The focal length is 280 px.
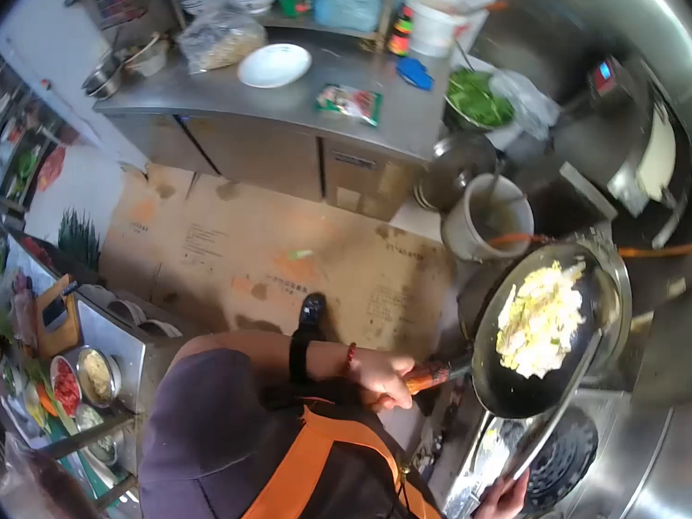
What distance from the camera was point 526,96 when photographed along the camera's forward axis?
896mm

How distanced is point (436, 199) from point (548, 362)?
1.106m

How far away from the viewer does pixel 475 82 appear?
1064 millimetres

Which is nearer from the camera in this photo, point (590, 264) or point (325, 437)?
point (325, 437)

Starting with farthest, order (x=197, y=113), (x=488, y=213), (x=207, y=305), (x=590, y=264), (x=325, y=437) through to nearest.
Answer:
1. (x=207, y=305)
2. (x=488, y=213)
3. (x=197, y=113)
4. (x=590, y=264)
5. (x=325, y=437)

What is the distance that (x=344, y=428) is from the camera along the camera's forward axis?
0.237 meters

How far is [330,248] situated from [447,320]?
74.0 centimetres

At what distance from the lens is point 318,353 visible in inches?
13.55

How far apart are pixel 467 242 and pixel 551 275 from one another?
2.538 feet

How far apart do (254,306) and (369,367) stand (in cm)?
116.8

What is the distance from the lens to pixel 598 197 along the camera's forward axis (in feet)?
2.883

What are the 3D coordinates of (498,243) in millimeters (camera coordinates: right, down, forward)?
(716, -81, 1193)

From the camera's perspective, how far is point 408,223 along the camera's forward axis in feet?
5.068

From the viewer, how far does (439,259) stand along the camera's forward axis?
1473mm

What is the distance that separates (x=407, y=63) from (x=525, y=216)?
88.7 cm

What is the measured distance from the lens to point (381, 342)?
1.396 metres

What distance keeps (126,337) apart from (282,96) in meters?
0.854

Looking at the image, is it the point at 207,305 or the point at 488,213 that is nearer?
the point at 488,213

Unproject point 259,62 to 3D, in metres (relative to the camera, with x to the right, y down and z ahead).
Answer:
(-0.272, -0.603, 0.683)

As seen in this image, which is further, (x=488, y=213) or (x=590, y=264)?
(x=488, y=213)

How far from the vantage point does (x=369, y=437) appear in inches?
9.59

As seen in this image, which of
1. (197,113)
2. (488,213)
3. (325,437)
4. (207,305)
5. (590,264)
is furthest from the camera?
(207,305)

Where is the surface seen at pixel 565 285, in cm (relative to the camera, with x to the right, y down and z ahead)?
(46.4, 5.3, 46.5)
